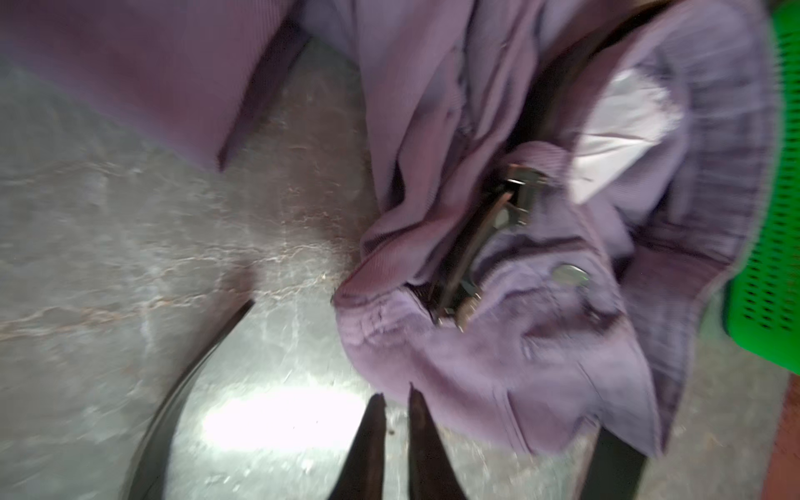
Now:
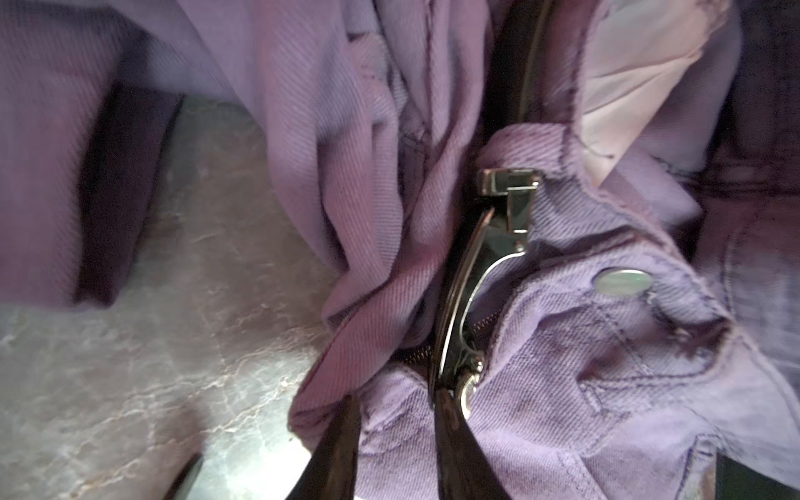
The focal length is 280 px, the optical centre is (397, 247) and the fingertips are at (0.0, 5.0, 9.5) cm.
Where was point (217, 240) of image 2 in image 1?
[306, 152]
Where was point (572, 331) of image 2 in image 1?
[527, 304]
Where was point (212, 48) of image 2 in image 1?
[362, 19]
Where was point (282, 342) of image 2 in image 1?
[330, 245]
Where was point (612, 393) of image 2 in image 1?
[541, 348]
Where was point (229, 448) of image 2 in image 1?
[271, 310]
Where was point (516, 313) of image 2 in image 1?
[494, 282]
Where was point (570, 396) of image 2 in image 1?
[513, 348]
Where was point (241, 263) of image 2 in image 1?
[318, 176]
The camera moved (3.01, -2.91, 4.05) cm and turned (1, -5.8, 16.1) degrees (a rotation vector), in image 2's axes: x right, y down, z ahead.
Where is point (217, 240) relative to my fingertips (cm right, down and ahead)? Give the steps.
Match in image 1: (306, 152)
Lens distortion: small
With the camera's turn undone = (306, 152) rotated by (-1, 5.8, -16.1) degrees = (315, 184)
Parallax in x = 315 - 217 = 98 px
Pixels from centre = 315 - 397 = -82 px
Depth = (focal length * move right - pixels from centre * move ahead) / parallax = (280 * 3.01 - (-82) * 4.05) / 98 = (842.8 - (-332.1)) / 98 = 1174.9 / 98 = 12.0 cm
Right of the camera = (x - centre x) * depth / focal length = (217 - 397) * 12.0 / 280 = -7.7 cm
Down from the camera = (y - centre y) * depth / focal length = (240 - 247) * 12.0 / 280 = -0.3 cm
From the fingertips = (right, down, depth) - fingertips = (-7.7, -0.3, 12.0) - (0.0, 5.0, 9.5) = (-7.7, -5.3, 2.5) cm
Is that point where the fingertips would close? no
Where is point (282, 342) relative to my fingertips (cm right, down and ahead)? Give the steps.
Match in image 1: (330, 245)
Lens distortion: small
With the camera's turn undone = (330, 245) rotated by (-1, 5.8, -16.1) degrees = (362, 264)
Parallax in x = 362 - 282 = 80 px
Pixels from centre = 362 - 397 = -35 px
Depth = (focal length * move right - pixels from centre * move ahead) / parallax = (280 * 3.01 - (-35) * 4.05) / 80 = (842.8 - (-141.75)) / 80 = 984.55 / 80 = 12.3 cm
Right of the camera ~ -5.1 cm
Down from the camera ~ 3.9 cm
From the fingertips = (right, down, depth) - fingertips = (-5.1, 3.9, 12.3) - (0.0, 5.0, 9.5) = (-5.1, -1.1, 2.8) cm
Is that point where the fingertips would close? no
